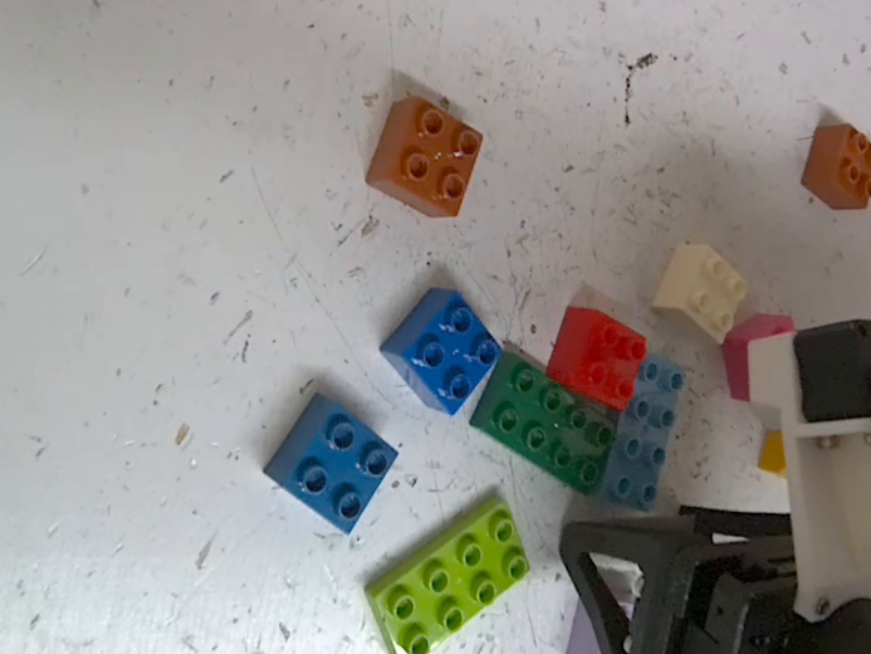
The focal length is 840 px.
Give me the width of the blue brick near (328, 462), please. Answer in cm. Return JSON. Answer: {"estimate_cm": 3.6}
